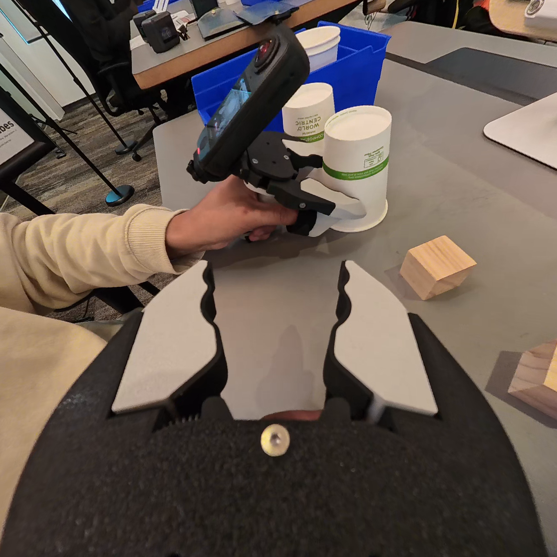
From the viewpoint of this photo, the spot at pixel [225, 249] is three hundred twenty-seven millimetres away.
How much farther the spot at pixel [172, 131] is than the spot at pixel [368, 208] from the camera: three hundred sixteen millimetres.
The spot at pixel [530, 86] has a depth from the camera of three hundred seventy-five millimetres.
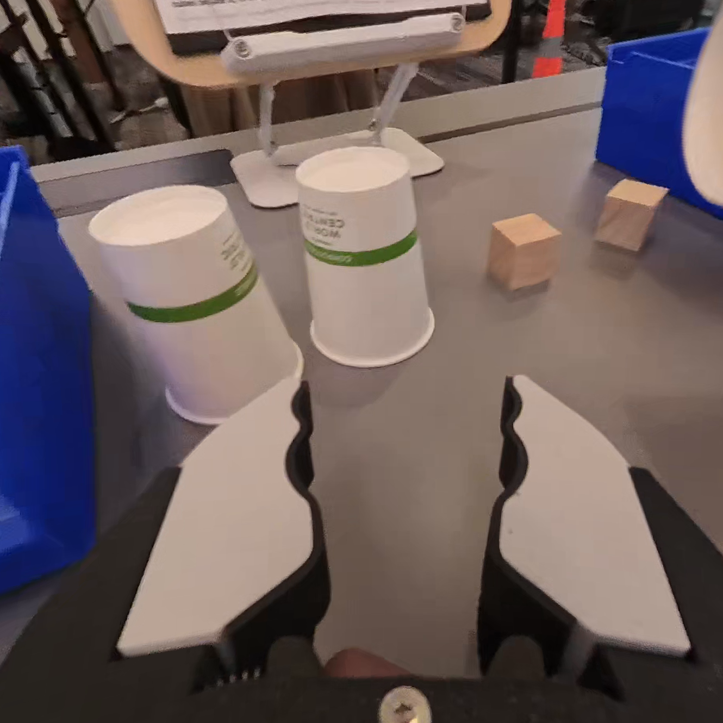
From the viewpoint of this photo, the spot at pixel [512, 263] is three hundred twenty-six millimetres away.
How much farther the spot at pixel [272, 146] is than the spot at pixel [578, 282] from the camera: two hundred thirteen millimetres.
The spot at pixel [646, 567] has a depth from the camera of sixty-one millimetres.
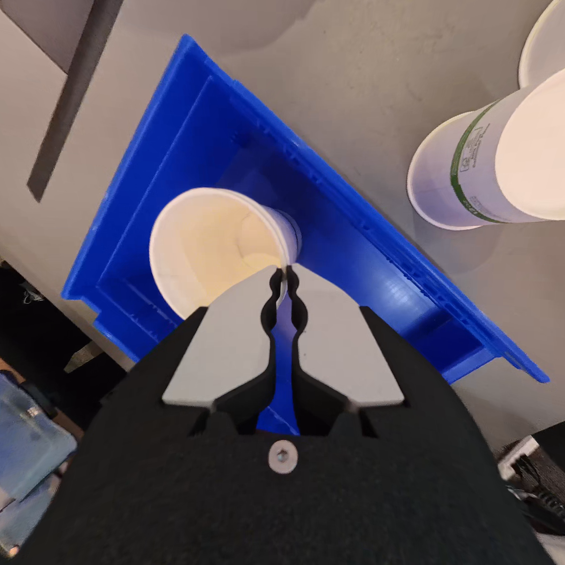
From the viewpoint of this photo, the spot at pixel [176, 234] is one hundred fifty-eight millimetres away.
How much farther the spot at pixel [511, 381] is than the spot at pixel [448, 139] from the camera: seventy-eight millimetres.
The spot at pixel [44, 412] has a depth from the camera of two hundred forty-six millimetres.
